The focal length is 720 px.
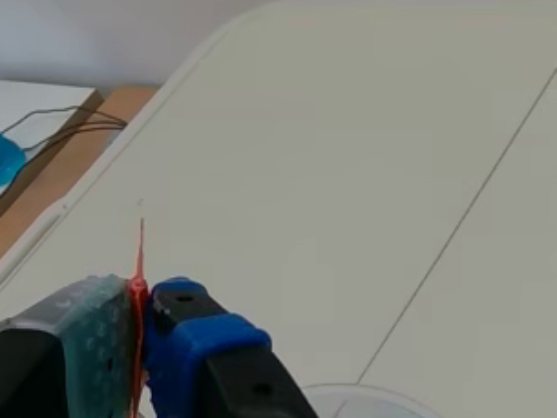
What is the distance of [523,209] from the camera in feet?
1.13

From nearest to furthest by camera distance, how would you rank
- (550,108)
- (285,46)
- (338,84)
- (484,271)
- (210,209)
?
1. (484,271)
2. (550,108)
3. (210,209)
4. (338,84)
5. (285,46)

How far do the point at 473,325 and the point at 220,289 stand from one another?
134mm

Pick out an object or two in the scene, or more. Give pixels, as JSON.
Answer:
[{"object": "thin orange handle", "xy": [137, 334]}]

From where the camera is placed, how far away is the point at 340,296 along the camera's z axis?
0.35 metres

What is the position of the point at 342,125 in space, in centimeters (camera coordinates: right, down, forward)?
(3.6, -4.8, 43.4)

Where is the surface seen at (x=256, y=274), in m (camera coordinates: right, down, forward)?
(-0.012, 0.035, 0.377)

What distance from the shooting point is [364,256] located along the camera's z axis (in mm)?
359

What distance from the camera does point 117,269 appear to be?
41.9cm

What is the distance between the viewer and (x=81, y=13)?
3.200 ft

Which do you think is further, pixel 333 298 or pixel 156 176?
pixel 156 176

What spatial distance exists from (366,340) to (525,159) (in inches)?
4.79

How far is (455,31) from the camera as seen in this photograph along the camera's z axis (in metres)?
0.45

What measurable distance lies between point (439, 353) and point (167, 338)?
0.22m

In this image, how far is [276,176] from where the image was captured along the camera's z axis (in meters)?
0.43

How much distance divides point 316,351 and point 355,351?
18mm

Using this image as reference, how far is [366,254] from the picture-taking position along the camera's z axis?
0.36 m
